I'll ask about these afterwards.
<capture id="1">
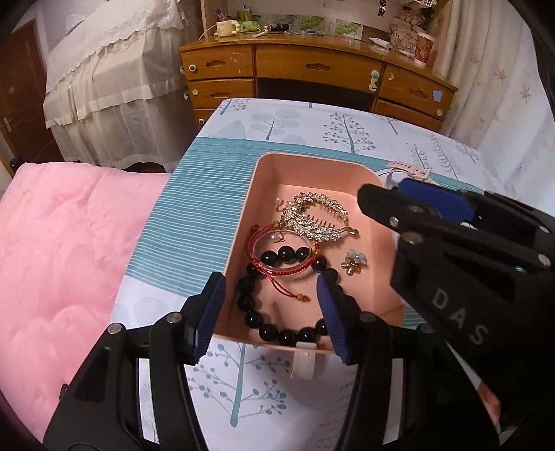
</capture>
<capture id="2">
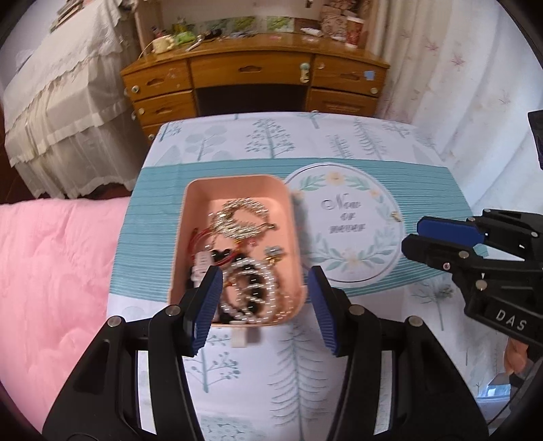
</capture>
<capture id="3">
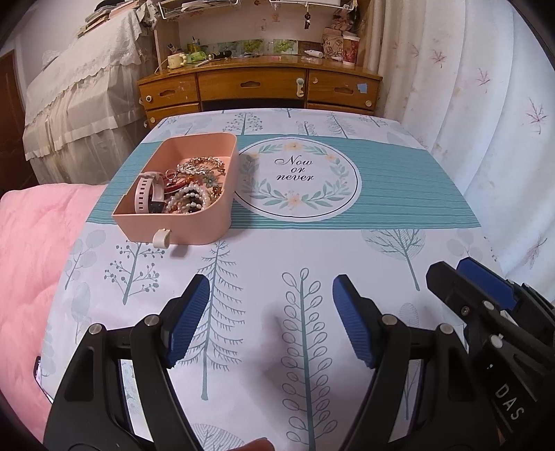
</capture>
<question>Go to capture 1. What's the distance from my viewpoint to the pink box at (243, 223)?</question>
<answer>16.8 cm.</answer>
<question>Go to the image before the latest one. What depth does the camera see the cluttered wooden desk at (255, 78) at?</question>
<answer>71.5 cm.</answer>
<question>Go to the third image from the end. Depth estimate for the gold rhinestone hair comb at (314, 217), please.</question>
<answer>21.5 cm.</answer>
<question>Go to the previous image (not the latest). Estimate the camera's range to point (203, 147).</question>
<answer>35.6 cm.</answer>
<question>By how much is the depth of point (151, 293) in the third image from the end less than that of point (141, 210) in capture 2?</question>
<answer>11.0 cm.</answer>
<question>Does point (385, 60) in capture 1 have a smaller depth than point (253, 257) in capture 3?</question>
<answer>No.</answer>
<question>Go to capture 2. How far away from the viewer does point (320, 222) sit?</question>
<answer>27.1 cm.</answer>
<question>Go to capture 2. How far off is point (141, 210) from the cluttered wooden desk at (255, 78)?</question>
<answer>71.0 cm.</answer>
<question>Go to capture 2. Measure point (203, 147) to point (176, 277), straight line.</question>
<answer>25.0 cm.</answer>
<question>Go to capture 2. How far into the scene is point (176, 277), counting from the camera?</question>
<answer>19.1 cm.</answer>
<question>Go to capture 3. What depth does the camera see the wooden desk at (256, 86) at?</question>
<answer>80.7 cm.</answer>
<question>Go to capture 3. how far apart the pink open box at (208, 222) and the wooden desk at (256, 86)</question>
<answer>84.0 cm.</answer>
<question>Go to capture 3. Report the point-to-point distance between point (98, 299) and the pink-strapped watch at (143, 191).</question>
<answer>13.6 cm.</answer>
